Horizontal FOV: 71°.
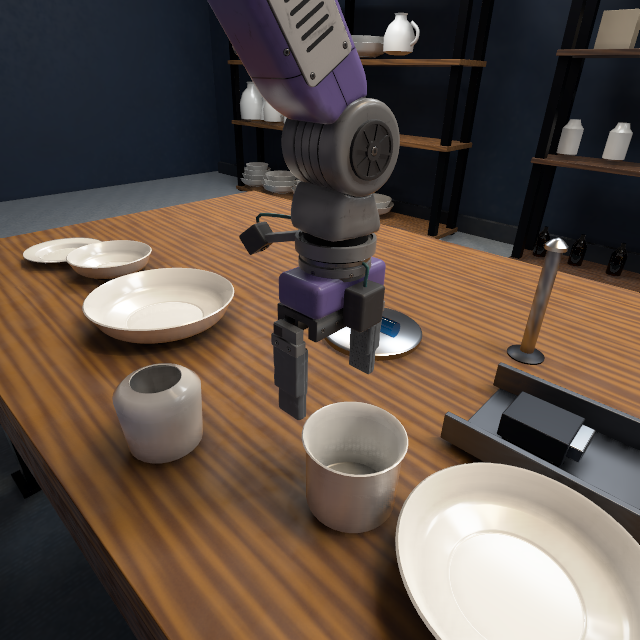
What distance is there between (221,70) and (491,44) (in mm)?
3345

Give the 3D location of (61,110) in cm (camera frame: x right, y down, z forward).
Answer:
(-262.1, -212.4, 453.6)

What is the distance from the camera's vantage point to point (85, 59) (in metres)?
4.536

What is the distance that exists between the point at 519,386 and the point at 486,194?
3.411 meters

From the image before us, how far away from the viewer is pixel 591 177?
3132mm

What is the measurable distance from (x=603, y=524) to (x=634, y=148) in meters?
3.331

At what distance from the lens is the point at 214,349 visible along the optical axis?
2.486 ft

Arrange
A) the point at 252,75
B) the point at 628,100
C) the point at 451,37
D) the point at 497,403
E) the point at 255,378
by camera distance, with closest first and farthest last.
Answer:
the point at 252,75 → the point at 497,403 → the point at 255,378 → the point at 628,100 → the point at 451,37

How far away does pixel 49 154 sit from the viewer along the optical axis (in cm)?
459.0

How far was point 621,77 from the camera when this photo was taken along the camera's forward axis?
2839 mm

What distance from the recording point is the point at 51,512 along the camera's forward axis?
133.4 cm

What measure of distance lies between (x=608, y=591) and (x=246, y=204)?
4.842 ft

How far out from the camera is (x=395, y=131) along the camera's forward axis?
333 millimetres

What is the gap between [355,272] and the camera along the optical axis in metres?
0.369

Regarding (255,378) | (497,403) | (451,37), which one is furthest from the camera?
(451,37)

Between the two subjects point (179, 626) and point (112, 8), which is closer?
point (179, 626)

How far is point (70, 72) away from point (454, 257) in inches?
194.54

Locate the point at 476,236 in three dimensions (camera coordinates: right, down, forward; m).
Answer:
(1.328, -0.708, 3.795)

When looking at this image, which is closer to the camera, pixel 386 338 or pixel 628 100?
pixel 386 338

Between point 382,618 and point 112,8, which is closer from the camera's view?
point 382,618

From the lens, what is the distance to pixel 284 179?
4.670 m

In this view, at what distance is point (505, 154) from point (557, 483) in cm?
355.4

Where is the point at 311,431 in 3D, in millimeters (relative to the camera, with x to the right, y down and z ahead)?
(-9, 118, 473)
